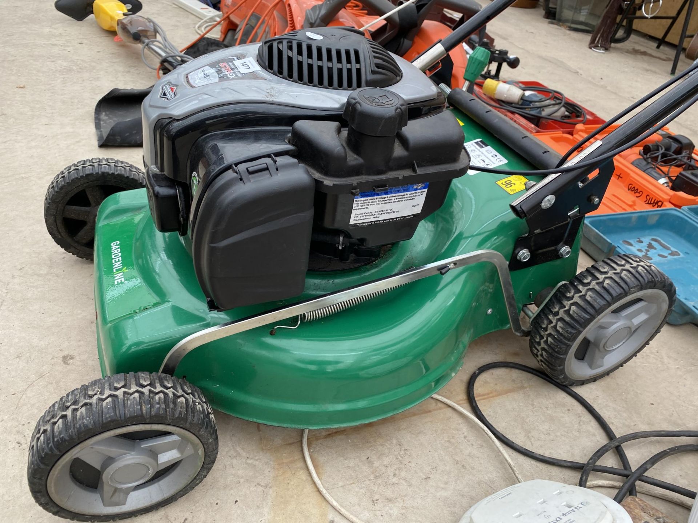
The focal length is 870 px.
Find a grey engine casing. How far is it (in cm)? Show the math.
Pixel: (253, 91)
Endpoints: (144, 102), (427, 78)
Size in the image = sqrt((427 - 144)^2 + (102 - 78)^2) = 284 px
Real size: about 31.6 cm
Distance = focal length * real size / size in the image = 870 * 31.6 / 284 = 96.8 cm
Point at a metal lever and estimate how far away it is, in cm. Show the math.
Pixel: (349, 295)
Endpoints: (167, 353), (508, 270)
Size in the image = sqrt((508 - 167)^2 + (353 - 270)^2) = 351 px
Real size: about 41.3 cm
Distance = focal length * real size / size in the image = 870 * 41.3 / 351 = 102.4 cm
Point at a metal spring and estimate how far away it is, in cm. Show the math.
Pixel: (339, 306)
Endpoints: (269, 332), (412, 268)
Size in the image = sqrt((412 - 269)^2 + (332 - 268)^2) = 157 px
Real size: about 19.3 cm
Distance = focal length * real size / size in the image = 870 * 19.3 / 157 = 106.9 cm
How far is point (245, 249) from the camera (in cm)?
91.9
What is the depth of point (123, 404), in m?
0.930
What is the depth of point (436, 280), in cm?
112.8
